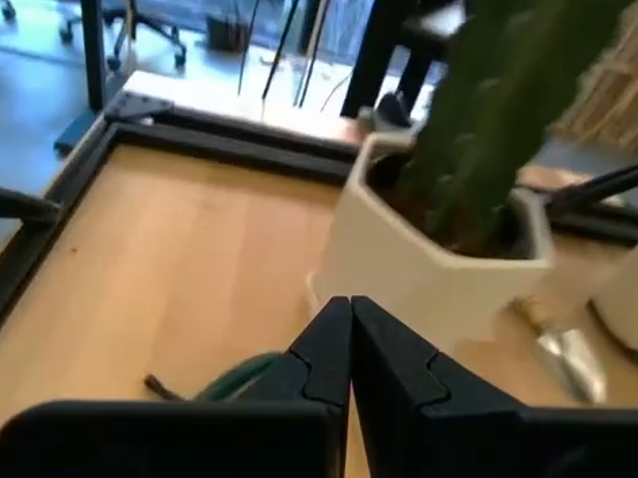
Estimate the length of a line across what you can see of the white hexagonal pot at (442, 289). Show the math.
True span: about 12.8 cm
Opposite edges: (335, 213), (531, 289)
Span in pixels = sqrt((531 - 335)^2 + (289 - 213)^2) = 210 px
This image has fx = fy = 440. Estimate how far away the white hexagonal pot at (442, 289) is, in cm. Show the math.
Depth = focal length * true span / span in pixels = 440 * 12.8 / 210 = 26.8 cm
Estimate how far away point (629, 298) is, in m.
0.410
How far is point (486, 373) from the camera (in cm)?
36.2
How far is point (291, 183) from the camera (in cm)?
49.1
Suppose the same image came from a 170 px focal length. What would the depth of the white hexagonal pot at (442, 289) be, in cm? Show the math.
Depth = focal length * true span / span in pixels = 170 * 12.8 / 210 = 10.4 cm
